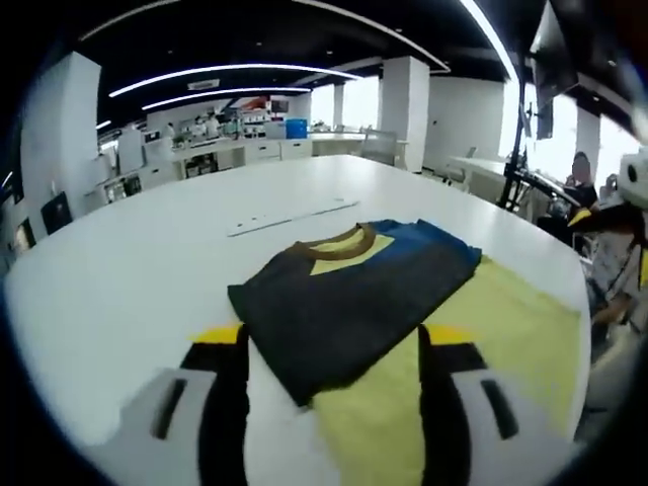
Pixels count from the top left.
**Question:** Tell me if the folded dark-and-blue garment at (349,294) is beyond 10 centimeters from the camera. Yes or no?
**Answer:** yes

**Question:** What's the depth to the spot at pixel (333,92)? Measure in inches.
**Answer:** 205 inches

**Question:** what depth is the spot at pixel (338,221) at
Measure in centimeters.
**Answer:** 40 centimeters

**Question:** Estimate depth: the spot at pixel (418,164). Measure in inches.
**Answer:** 163 inches

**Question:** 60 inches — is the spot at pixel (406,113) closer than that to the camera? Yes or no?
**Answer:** no

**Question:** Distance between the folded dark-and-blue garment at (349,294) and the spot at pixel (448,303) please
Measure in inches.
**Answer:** 5 inches

